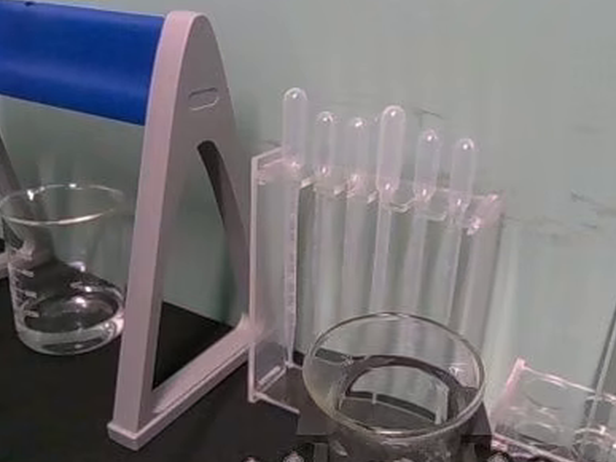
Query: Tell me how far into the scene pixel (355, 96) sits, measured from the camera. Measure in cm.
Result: 43.3cm
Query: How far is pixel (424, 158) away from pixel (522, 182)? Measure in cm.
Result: 7.1cm
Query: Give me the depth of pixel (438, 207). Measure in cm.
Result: 36.6cm
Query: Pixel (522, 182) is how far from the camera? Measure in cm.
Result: 38.6cm
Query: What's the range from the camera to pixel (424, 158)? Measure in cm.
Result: 36.6cm
